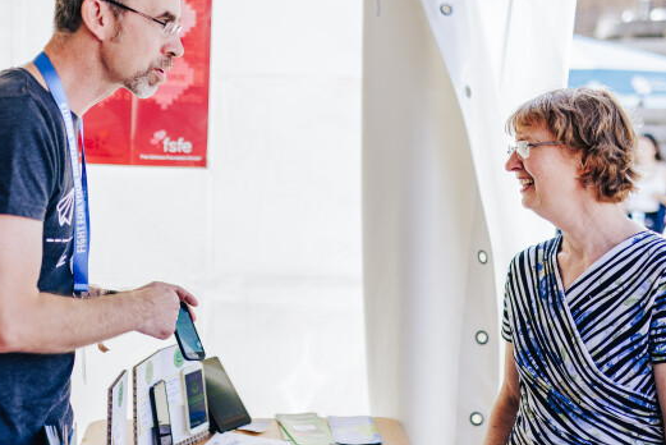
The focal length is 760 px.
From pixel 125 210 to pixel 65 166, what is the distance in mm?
1008

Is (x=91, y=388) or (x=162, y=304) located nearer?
(x=162, y=304)

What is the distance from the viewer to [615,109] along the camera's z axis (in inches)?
59.9

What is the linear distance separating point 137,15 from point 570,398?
42.3 inches

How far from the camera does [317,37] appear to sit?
227 centimetres

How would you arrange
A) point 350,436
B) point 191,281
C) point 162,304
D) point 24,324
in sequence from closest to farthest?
point 24,324, point 162,304, point 350,436, point 191,281

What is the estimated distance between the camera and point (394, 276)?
2.11 metres

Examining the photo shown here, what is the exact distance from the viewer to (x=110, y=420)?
4.61 feet

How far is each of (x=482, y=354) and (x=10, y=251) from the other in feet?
4.40

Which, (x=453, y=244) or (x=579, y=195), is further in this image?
(x=453, y=244)

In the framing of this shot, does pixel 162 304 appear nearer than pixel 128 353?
Yes

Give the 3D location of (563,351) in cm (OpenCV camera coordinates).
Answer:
(43, 24, 145)

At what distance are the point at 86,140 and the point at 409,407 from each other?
122 centimetres

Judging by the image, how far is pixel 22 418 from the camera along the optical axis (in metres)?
1.19

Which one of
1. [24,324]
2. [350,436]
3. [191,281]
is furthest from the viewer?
[191,281]

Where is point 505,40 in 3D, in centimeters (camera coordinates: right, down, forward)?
(52, -55, 232)

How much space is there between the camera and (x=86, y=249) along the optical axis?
136cm

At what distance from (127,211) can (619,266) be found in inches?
55.5

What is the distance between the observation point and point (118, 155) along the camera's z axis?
222 cm

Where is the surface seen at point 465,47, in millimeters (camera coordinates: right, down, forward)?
(336, -442, 1957)

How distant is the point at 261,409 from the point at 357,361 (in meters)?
0.34

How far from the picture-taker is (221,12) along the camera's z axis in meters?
2.21

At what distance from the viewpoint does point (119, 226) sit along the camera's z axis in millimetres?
2235
